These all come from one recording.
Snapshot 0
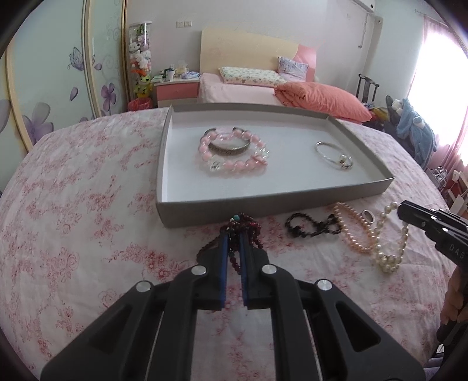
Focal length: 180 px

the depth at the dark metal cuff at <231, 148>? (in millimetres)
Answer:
Approx. 234 mm
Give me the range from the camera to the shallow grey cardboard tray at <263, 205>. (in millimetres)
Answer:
Approx. 154 mm
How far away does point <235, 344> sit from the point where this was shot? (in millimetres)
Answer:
Approx. 94 mm
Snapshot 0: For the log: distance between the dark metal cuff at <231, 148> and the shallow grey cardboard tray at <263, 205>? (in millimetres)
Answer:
Approx. 109 mm
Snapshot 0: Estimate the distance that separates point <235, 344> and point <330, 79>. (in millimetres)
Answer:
Approx. 3073 mm
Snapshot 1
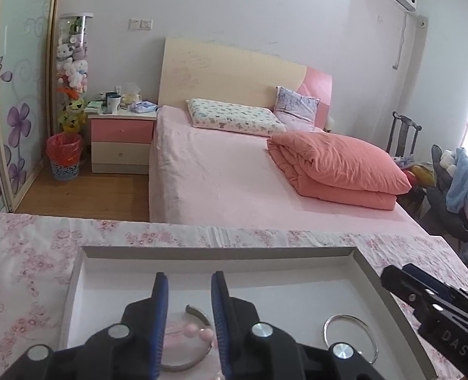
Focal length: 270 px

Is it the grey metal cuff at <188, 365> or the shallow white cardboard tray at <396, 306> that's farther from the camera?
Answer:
The shallow white cardboard tray
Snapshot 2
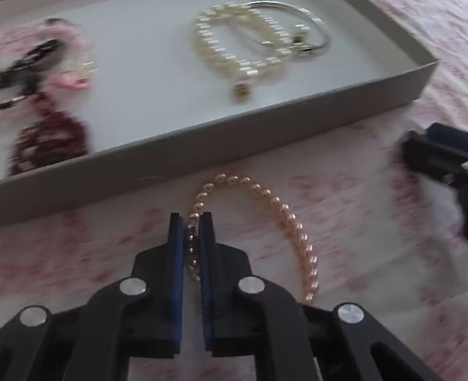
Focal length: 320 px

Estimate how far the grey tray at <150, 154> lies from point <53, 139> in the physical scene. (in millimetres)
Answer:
Approx. 59 mm
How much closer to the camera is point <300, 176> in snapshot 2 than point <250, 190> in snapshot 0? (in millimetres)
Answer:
42 mm
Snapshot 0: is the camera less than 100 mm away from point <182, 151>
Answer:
No
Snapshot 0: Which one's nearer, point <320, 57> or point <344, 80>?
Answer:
Point <320, 57>
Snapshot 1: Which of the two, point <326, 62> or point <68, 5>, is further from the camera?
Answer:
Point <326, 62>
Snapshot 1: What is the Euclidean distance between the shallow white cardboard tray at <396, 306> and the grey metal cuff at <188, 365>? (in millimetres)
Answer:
Approx. 238 mm
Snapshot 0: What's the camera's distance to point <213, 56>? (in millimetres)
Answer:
Approx. 1600 mm
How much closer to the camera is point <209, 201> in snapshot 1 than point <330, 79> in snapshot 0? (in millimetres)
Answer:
1074 mm
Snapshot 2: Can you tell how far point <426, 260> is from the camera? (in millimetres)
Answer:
Approx. 136 mm
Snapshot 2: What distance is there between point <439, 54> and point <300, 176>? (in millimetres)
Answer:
Approx. 215 mm
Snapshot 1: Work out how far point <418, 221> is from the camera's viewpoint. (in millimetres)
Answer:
Approx. 2114 mm
